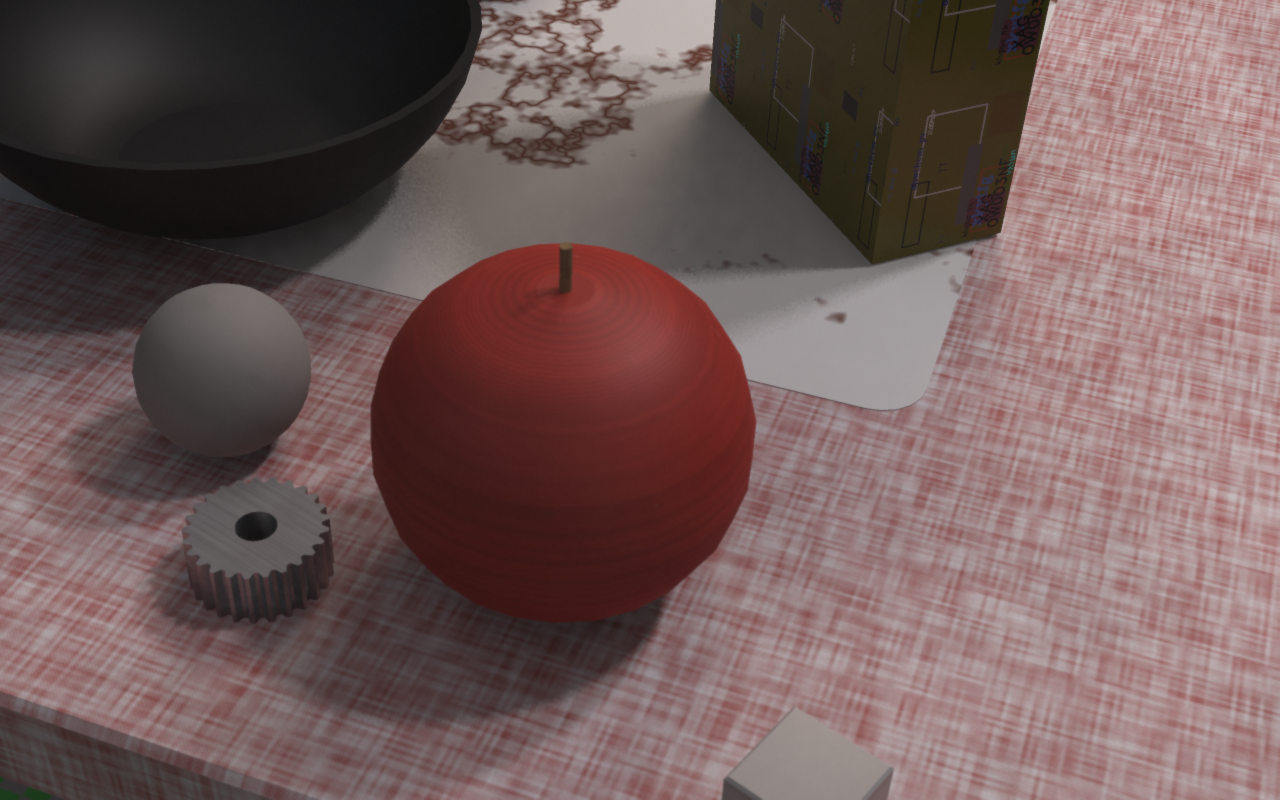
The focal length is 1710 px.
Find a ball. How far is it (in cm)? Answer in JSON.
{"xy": [221, 370], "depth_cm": 37.3}
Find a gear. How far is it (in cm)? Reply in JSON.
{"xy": [258, 549], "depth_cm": 35.8}
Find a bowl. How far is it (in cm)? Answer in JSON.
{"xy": [222, 105], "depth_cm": 51.1}
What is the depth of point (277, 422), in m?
0.385
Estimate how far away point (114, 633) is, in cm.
35.7
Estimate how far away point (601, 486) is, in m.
0.318
